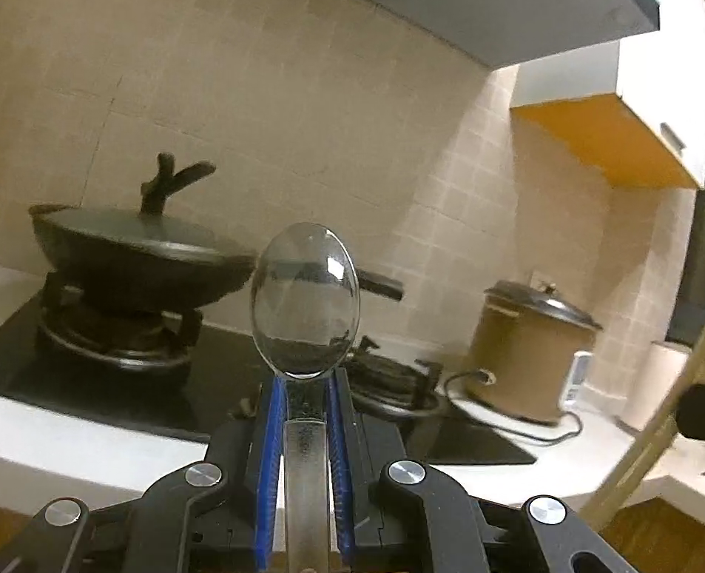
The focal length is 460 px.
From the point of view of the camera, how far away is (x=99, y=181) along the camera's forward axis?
73.8 cm

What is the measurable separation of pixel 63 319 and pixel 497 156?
3.349ft

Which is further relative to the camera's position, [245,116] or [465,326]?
[465,326]

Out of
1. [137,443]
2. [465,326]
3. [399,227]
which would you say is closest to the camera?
[137,443]

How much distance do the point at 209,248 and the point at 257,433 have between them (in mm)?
424

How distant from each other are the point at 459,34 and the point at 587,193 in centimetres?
65.6

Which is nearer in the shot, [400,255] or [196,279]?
[196,279]

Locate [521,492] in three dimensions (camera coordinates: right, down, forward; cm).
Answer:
(21.1, 24.9, 48.8)

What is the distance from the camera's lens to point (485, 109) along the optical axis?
1053 mm

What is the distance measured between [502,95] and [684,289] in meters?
0.99

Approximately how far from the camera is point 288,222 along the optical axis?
910 millimetres

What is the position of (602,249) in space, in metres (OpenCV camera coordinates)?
(0.821, -0.116, 1.328)

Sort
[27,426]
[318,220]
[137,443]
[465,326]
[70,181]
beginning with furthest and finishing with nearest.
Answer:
1. [465,326]
2. [318,220]
3. [70,181]
4. [137,443]
5. [27,426]

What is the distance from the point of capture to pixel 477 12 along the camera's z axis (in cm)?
81.4

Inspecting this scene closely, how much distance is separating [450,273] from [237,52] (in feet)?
2.29

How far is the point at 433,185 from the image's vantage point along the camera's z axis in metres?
1.03

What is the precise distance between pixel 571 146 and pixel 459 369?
0.73 metres

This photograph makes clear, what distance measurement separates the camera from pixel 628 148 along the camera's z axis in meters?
1.01

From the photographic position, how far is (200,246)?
48.0 cm

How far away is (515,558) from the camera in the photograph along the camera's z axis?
0.07 meters

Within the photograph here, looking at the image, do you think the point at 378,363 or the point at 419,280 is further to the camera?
the point at 419,280

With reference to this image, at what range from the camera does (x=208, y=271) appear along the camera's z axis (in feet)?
1.61

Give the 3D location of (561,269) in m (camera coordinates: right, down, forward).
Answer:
(0.626, -0.048, 1.264)
